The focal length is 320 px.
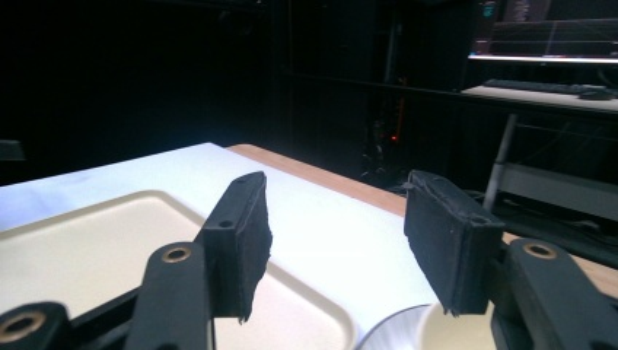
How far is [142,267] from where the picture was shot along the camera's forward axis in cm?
32.5

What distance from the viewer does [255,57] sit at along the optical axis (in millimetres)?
1490

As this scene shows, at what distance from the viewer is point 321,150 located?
5.739 feet

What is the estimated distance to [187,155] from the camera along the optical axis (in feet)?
2.143

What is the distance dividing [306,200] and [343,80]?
1.001 m

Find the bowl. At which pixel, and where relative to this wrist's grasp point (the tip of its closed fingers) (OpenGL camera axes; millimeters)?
(455, 328), offset (81, -87, -79)

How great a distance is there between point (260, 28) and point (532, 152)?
148.5 cm

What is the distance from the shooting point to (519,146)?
5.292 feet

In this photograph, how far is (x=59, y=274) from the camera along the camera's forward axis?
1.021ft

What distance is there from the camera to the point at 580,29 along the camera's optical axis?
4.042ft

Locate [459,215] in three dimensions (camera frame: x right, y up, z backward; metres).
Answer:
(0.036, -0.010, -0.075)

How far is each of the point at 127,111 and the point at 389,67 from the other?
59.32 inches

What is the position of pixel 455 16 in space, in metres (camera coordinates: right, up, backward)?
(0.728, 0.783, -1.559)

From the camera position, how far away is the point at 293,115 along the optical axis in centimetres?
170.9

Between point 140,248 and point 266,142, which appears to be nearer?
point 140,248

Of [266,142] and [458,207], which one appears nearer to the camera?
[458,207]

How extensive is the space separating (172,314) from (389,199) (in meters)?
0.510

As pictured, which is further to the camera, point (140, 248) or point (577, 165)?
point (577, 165)
